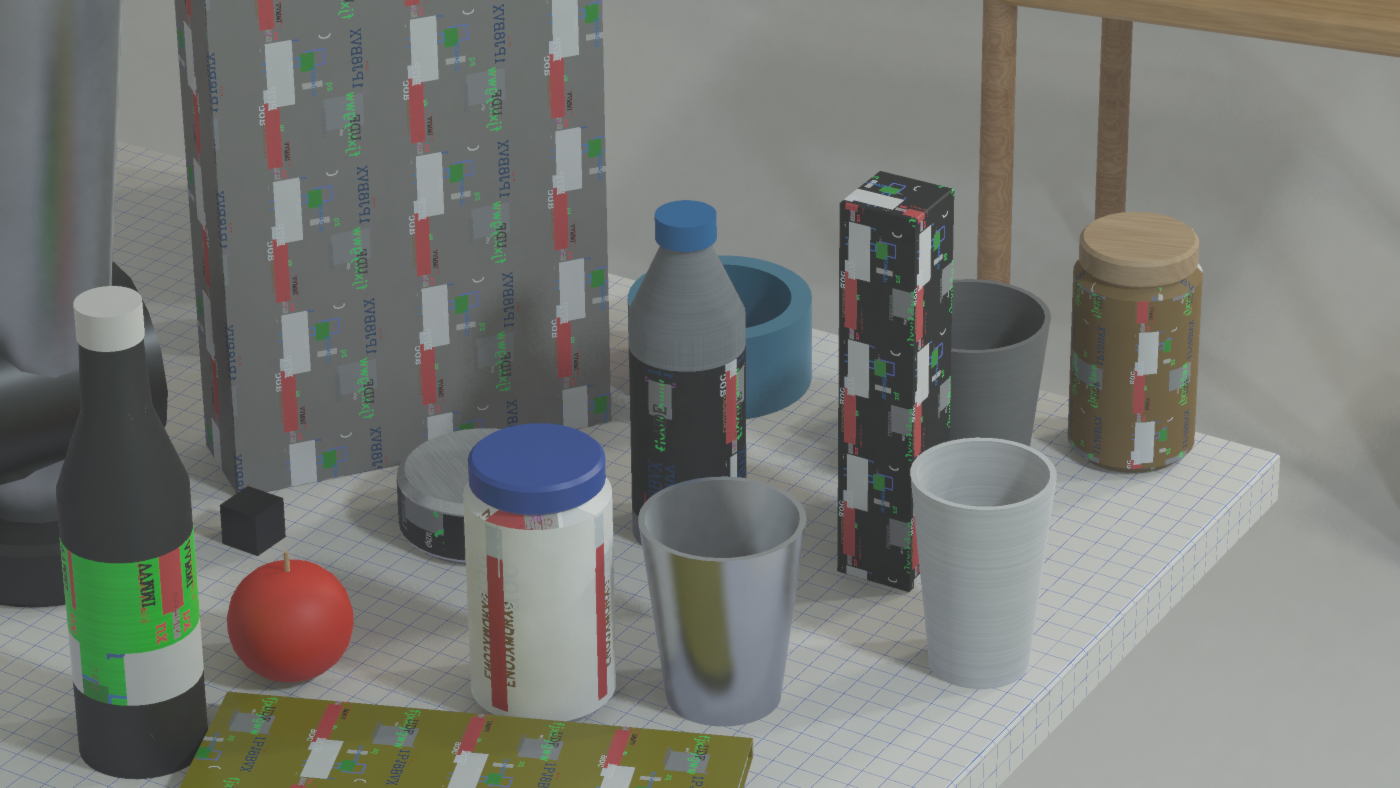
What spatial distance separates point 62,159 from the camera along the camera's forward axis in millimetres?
2056

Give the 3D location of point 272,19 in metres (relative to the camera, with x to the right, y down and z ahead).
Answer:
(-0.206, -0.181, 2.160)

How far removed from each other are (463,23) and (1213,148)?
7.343 feet

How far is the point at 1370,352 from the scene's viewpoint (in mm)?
3981

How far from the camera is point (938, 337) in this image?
214.4 centimetres

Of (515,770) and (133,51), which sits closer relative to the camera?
(515,770)

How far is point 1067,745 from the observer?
3426 mm

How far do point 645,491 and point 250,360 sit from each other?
211 millimetres

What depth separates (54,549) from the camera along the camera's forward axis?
2166mm

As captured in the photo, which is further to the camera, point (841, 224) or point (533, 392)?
point (533, 392)

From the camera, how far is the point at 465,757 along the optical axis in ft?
6.70

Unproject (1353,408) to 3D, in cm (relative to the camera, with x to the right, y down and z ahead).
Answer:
(56.8, 1.3, 389.1)

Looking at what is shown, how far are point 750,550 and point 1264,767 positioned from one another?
1373 mm

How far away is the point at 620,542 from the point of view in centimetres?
223.2

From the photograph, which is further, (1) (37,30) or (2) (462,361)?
(2) (462,361)

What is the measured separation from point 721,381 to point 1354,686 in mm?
1431

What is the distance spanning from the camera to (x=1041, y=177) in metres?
4.30
